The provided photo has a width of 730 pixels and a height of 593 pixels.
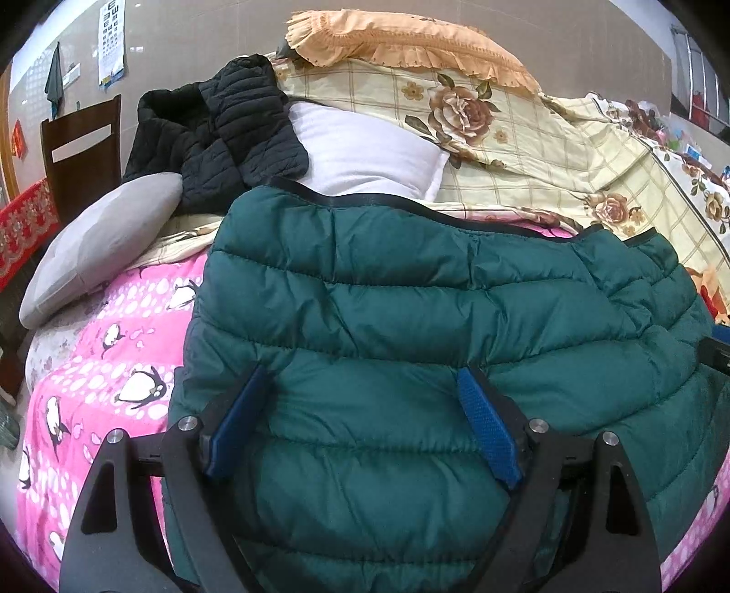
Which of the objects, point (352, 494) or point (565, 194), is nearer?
point (352, 494)

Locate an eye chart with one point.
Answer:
[112, 41]

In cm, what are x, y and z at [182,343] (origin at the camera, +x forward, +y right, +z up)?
(22.0, -16.5, -4.1)

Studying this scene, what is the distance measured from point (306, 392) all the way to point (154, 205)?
1.470ft

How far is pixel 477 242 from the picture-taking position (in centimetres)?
14.2

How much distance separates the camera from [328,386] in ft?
0.348

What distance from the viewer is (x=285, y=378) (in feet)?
0.359

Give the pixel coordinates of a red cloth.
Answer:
(27, 224)

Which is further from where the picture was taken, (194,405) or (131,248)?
(131,248)

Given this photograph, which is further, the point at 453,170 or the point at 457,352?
the point at 453,170

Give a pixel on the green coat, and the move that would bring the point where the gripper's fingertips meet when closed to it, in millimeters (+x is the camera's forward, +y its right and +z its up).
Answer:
[410,329], offset (-13, 21, 22)

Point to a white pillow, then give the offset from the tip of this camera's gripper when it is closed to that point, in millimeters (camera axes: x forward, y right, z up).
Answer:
[365,151], offset (350, 8, 313)

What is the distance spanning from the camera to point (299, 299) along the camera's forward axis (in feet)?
0.387

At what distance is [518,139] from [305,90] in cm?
56.8

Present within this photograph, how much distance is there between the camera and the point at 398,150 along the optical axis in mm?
509

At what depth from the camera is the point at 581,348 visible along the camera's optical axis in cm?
10.7

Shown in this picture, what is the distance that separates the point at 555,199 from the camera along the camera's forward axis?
23.97 inches

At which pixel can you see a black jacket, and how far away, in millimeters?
(214, 141), 441 millimeters

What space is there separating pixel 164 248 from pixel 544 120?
97.2 cm

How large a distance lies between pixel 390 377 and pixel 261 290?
0.216ft

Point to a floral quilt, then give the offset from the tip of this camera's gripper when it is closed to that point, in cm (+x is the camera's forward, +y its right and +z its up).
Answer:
(524, 151), offset (46.4, 44.5, 43.6)

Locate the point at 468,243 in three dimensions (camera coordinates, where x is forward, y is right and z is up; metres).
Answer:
(0.140, 0.057, 0.029)

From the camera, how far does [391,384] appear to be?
10.8 cm
